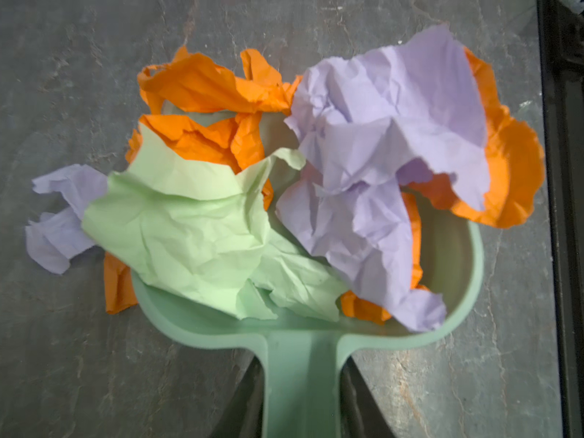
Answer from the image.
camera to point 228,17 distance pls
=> Point 228,17 appears at a camera distance of 0.270 metres.
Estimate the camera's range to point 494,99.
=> Measured from the camera, point 494,99 is 0.091 metres away.
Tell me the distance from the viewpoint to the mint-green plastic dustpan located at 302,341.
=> From where the picture was taken, the mint-green plastic dustpan located at 302,341 is about 0.086 metres away.
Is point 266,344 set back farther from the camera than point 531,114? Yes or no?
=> no
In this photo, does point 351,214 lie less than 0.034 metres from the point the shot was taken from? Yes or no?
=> no
